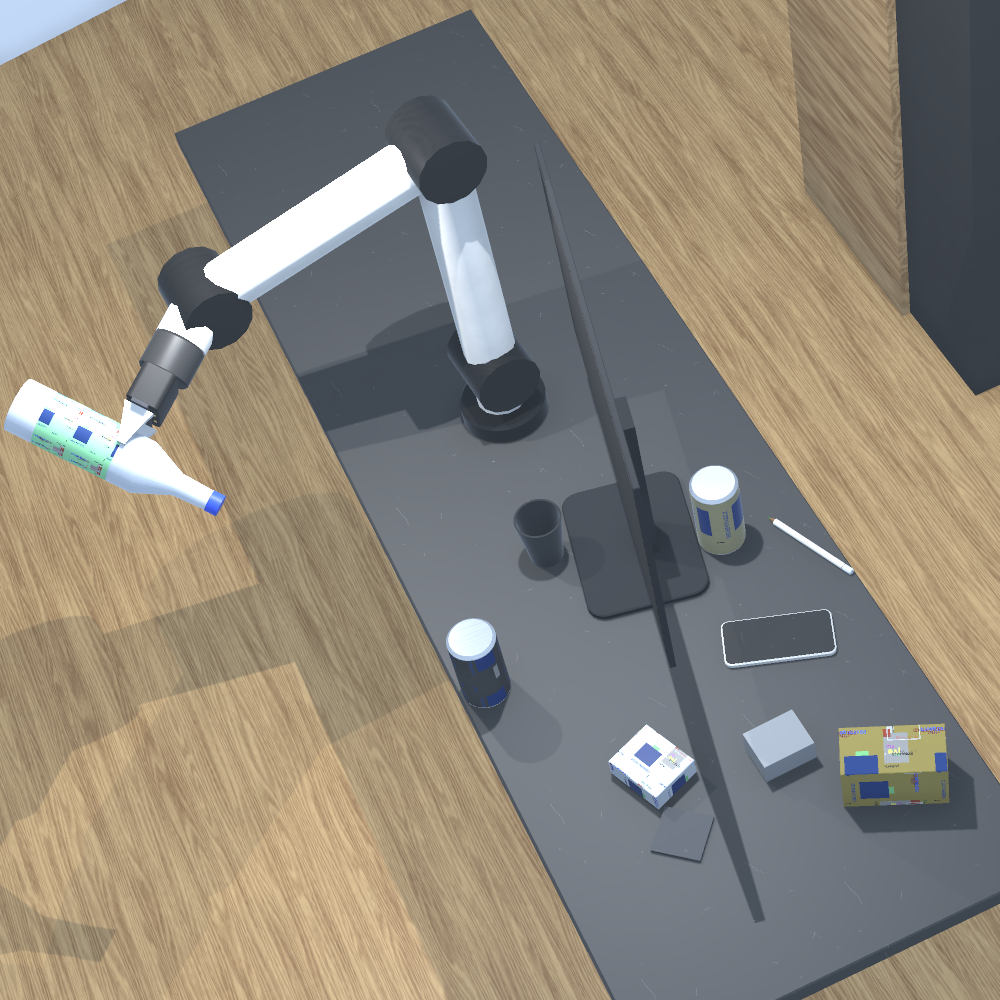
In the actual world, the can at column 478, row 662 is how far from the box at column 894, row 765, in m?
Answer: 0.55 m
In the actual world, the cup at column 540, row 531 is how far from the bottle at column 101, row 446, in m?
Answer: 0.61 m
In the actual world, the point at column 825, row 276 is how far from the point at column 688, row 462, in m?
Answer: 1.22 m
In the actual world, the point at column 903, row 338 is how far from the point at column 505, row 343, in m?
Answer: 1.25 m
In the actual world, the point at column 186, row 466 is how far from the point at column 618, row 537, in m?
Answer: 1.39 m
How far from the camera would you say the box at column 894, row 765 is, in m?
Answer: 2.79 m
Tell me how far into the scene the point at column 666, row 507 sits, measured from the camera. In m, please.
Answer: 3.17 m
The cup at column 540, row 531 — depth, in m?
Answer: 3.17 m
